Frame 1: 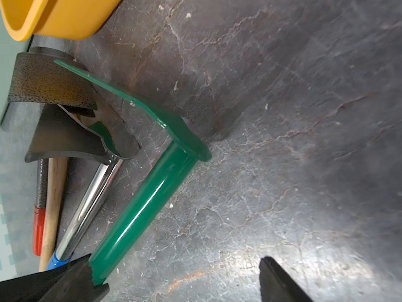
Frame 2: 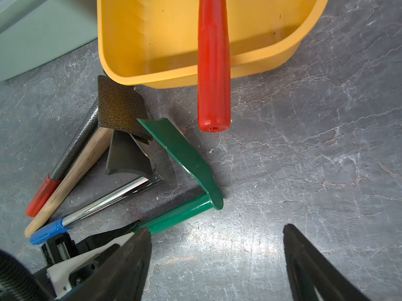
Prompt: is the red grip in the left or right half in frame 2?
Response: Left

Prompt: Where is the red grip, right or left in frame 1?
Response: Left

